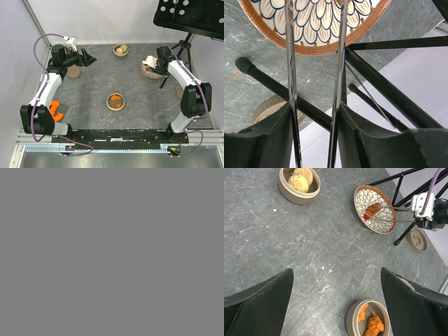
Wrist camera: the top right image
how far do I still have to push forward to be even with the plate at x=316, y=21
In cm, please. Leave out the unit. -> 11.7
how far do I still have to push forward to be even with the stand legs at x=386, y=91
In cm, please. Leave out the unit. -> 2.9
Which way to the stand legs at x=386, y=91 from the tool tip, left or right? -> right
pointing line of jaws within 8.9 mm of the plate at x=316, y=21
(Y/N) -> N
